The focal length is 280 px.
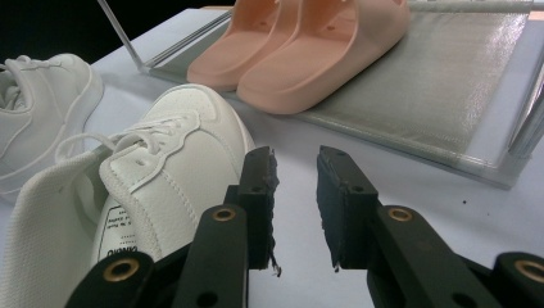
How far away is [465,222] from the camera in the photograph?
0.566ft

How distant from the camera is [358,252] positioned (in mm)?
78

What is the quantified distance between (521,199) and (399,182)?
0.230ft

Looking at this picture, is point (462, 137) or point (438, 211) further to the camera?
point (462, 137)

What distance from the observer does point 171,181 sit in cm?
13.3

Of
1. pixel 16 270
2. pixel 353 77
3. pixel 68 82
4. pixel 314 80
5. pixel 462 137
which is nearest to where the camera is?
pixel 16 270

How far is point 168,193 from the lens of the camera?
0.128 metres

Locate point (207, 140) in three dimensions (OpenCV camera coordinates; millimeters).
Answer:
(-41, -9, 181)

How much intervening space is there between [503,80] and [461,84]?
0.106ft

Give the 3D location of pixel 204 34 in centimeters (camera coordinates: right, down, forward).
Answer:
(-11.8, -21.5, 49.5)

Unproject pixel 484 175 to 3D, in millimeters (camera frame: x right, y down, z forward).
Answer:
(146, 14, 189)

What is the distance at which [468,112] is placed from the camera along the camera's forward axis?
8.92 inches

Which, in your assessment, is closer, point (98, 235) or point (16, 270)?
point (16, 270)

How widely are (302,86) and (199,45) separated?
11.19 inches

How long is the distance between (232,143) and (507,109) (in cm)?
21.8

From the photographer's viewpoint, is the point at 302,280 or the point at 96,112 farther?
the point at 96,112

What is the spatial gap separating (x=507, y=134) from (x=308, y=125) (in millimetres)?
153

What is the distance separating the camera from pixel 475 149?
0.660 ft

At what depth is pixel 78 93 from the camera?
0.396 m

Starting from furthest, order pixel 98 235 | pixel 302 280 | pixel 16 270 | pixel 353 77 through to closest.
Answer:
pixel 353 77 → pixel 302 280 → pixel 98 235 → pixel 16 270

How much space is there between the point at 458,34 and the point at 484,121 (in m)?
0.145

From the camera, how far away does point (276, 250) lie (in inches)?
7.50

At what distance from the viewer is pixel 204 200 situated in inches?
5.62
